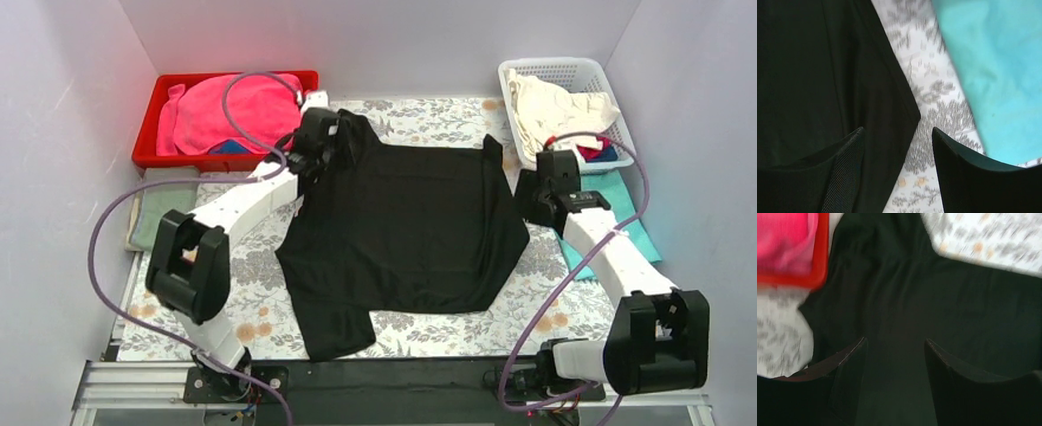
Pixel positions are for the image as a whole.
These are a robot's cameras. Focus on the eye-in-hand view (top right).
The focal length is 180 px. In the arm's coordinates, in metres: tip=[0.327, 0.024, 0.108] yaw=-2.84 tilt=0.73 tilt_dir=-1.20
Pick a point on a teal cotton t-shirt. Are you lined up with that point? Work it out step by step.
Teal cotton t-shirt: at (988, 66)
Where the gripper would land if lowered straight down: (902, 112)
Offset right in the picture ~ 0.099 m
Offset up in the picture ~ 0.059 m
Picture right, in the arm's axes = (cos(yaw), sin(yaw)) = (cos(-2.84), sin(-2.84)) = (-0.955, -0.297)
Picture up, in the arm's axes = (-sin(yaw), cos(yaw)) = (0.297, -0.955)
Move = offset right * picture right + offset up * picture up = 0.099 * (-0.955, -0.297) + 0.059 * (0.297, -0.955) = (-0.077, -0.086) m
Goal = tip + move = (0.327, 0.024) + (-0.077, -0.086) = (0.250, -0.062) m
Length of the move = sqrt((-0.077)**2 + (-0.086)**2) = 0.115 m
Lined up (within 0.02 m)? 0.115 >= 0.02, so no
